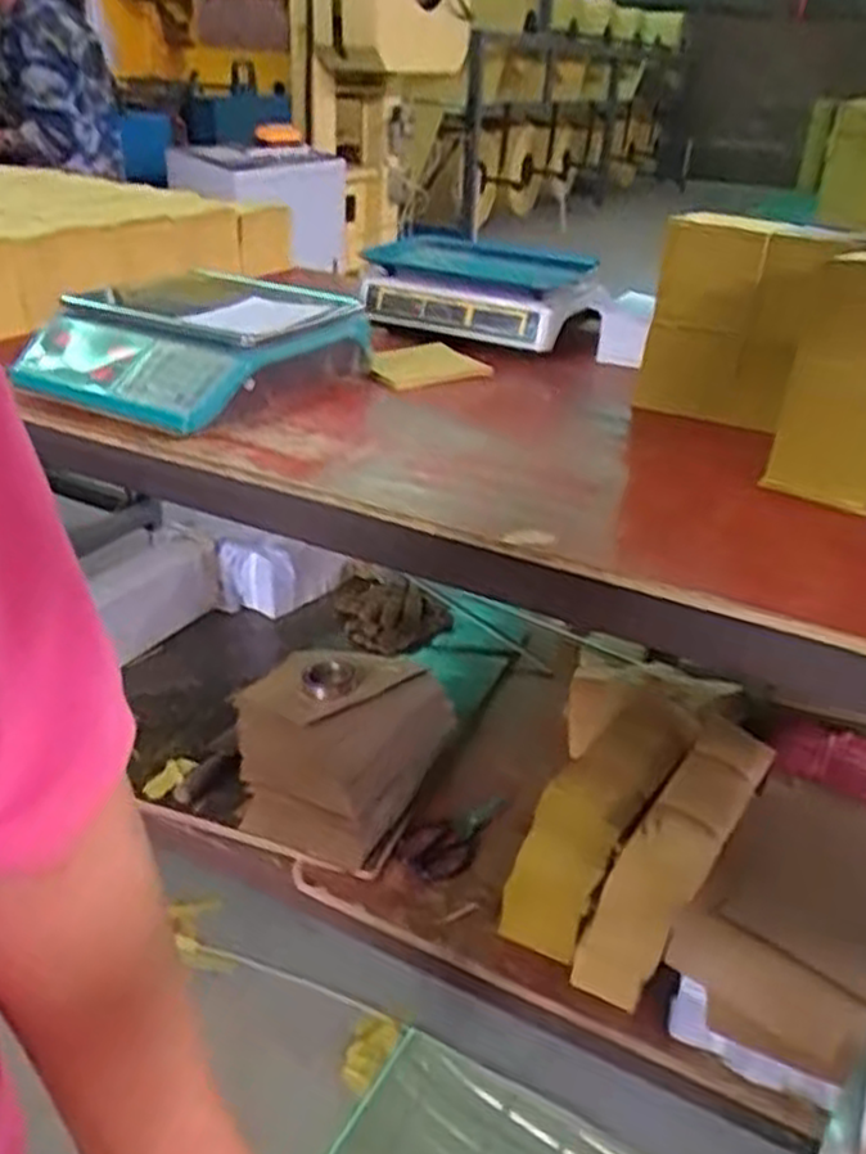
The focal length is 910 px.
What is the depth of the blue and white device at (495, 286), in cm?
137.5
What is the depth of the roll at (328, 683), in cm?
129.4
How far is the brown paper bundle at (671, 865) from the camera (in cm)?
104.3
